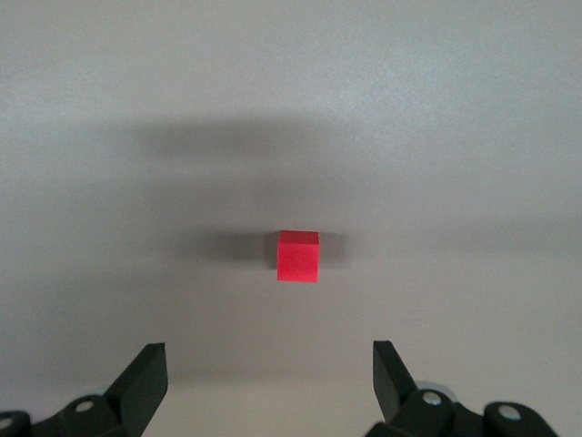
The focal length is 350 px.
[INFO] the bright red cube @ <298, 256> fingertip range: 13.6 centimeters
